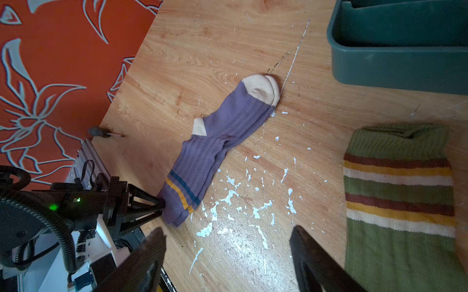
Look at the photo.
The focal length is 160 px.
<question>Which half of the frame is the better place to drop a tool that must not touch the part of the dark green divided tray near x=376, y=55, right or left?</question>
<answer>left</answer>
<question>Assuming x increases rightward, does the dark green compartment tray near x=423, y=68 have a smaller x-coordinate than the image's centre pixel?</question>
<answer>no</answer>
